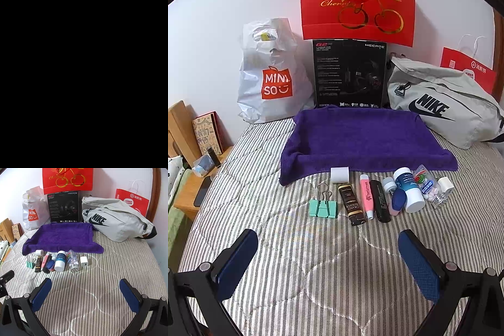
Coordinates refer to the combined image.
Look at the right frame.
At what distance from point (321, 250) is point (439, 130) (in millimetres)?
439

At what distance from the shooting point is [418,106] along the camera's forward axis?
422 mm

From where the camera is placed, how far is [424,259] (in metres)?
0.070

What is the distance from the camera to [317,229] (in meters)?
0.236

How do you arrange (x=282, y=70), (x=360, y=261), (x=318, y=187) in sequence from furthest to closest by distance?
1. (x=282, y=70)
2. (x=318, y=187)
3. (x=360, y=261)

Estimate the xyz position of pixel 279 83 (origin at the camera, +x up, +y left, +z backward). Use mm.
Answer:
(223, 143, -378)

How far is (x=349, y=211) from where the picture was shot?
0.817 ft

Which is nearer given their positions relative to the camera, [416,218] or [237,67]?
[416,218]

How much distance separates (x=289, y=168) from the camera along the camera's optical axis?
28.4 centimetres

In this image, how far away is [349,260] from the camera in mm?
201

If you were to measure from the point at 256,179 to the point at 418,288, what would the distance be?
34.5 cm

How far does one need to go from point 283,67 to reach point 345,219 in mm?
371

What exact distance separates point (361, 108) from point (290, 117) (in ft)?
0.722

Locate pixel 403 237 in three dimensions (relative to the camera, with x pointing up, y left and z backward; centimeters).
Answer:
(-4.6, -4.7, -10.1)

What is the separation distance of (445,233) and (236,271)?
28.5 cm

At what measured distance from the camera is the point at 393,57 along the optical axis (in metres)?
0.405

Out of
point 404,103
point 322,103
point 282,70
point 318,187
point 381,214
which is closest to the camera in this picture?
point 381,214

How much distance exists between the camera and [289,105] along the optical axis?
0.445 m

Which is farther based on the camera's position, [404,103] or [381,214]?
[404,103]

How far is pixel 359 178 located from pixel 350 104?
0.303 m

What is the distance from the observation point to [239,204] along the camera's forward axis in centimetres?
27.0

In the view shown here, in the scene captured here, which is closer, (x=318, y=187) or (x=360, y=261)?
(x=360, y=261)

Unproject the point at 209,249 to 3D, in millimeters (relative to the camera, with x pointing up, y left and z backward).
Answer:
(-134, 216, -198)
